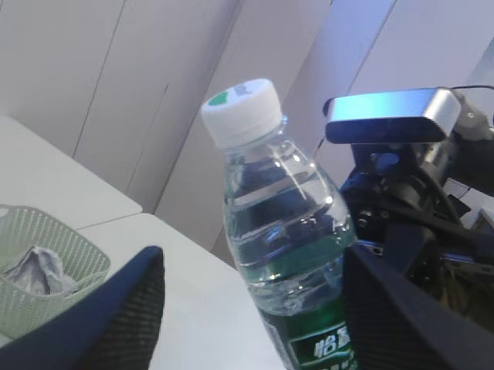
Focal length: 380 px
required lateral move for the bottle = right
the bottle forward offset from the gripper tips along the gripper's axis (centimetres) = 1.3
